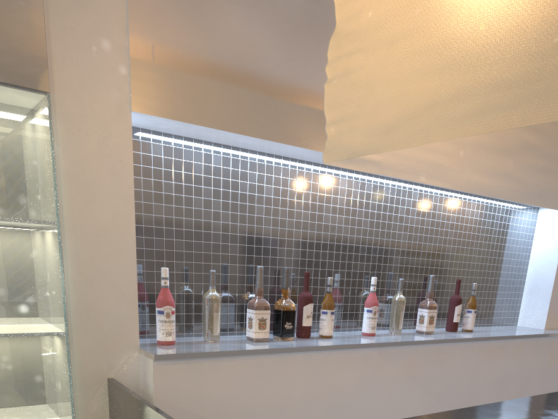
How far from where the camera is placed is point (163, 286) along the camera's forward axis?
125 cm

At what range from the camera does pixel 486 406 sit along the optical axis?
3.24 feet

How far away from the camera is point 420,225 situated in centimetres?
187

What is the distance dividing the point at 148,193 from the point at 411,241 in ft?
3.00

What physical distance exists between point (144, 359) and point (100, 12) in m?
0.65

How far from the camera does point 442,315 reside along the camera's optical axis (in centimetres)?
195

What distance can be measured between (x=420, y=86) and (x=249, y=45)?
817 millimetres

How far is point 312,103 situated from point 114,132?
0.50 metres

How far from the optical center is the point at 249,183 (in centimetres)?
151

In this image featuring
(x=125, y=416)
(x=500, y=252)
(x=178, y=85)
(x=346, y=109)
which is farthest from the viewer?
(x=500, y=252)

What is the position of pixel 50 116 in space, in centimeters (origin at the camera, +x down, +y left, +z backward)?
(-15, 42, -112)

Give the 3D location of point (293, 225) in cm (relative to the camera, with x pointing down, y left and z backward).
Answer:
(5, -4, -158)

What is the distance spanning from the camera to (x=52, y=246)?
3.58 ft

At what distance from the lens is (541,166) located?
1008 millimetres

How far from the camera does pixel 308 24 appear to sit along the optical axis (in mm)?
1466

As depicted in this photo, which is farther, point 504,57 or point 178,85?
point 178,85

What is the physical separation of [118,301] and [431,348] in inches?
38.1

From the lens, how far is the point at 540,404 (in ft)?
3.36

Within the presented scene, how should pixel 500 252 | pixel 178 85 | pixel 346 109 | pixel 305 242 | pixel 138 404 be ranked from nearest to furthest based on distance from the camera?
pixel 346 109 → pixel 138 404 → pixel 178 85 → pixel 305 242 → pixel 500 252

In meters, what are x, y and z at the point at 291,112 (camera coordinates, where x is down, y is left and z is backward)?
(-0.21, -0.03, -1.43)

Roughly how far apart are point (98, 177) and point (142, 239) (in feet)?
0.69

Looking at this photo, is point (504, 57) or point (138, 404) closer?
point (504, 57)

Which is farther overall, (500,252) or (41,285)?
(500,252)
